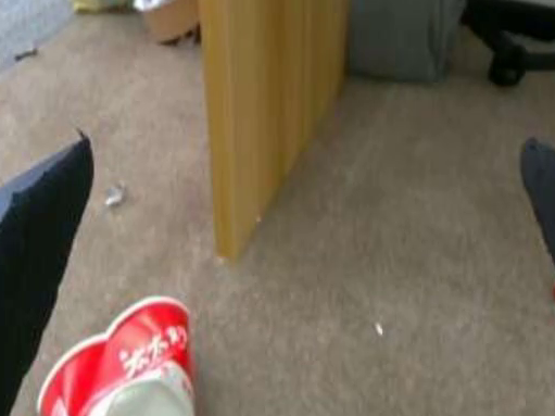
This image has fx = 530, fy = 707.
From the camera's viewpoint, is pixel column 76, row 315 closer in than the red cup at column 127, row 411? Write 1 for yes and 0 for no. 0
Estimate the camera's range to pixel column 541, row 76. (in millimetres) 890
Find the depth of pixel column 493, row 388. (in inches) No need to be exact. 20
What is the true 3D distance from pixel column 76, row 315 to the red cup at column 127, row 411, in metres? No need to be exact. 0.19
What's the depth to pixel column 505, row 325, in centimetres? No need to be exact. 56
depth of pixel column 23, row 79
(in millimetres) 915
